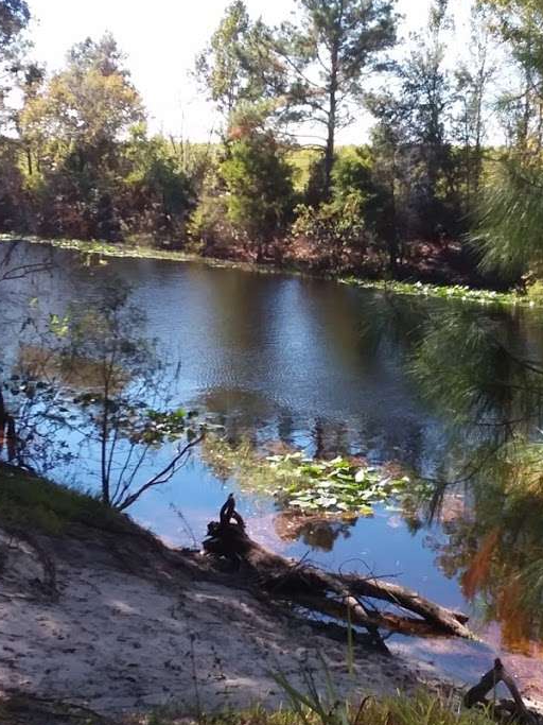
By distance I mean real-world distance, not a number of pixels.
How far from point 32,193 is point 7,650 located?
957cm

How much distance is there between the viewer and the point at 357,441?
1553 centimetres

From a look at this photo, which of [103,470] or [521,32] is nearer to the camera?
[521,32]

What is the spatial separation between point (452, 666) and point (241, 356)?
520 inches

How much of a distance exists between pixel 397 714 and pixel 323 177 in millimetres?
39068

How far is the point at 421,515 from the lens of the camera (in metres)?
12.0

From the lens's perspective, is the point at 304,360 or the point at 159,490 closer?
the point at 159,490

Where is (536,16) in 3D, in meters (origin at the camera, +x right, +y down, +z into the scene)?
(1.02, -1.33, 4.17)

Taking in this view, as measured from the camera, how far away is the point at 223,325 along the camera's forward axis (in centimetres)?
2452

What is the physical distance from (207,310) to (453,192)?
11.8 m

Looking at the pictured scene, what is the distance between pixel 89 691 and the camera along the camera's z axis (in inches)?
194

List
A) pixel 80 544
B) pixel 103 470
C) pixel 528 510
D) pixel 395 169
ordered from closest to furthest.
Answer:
pixel 528 510 → pixel 80 544 → pixel 103 470 → pixel 395 169

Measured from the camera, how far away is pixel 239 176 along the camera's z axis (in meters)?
41.6

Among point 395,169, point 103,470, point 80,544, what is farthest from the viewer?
point 395,169

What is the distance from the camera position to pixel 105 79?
50.7 m

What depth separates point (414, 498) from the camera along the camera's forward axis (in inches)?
181

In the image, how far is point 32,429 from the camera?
12.3 m

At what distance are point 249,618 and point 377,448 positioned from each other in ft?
24.7

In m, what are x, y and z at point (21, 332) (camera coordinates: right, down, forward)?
(-3.16, -0.38, 14.21)

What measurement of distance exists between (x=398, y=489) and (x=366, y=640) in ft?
15.1

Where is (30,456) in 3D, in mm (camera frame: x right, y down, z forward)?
(-2597, 1019, 12103)

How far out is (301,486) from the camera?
1316 cm
